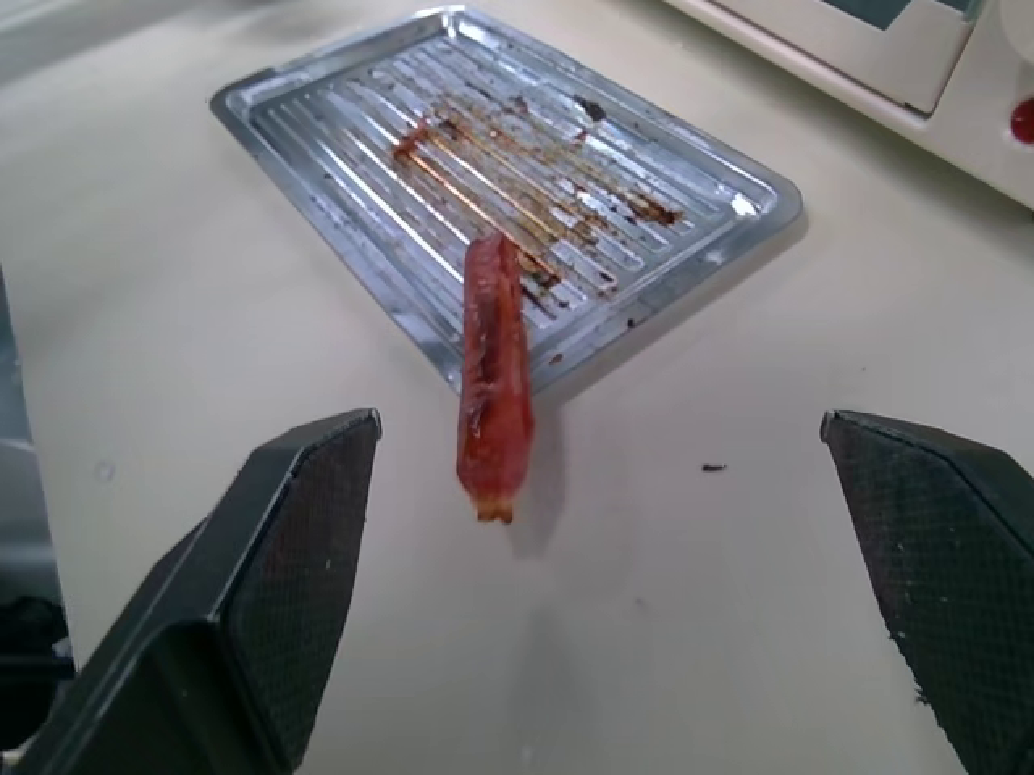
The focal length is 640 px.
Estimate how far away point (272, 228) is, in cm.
24.8
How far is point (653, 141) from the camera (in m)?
0.26
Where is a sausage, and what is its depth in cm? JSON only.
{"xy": [493, 380], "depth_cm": 16.5}
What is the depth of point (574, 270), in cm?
22.1
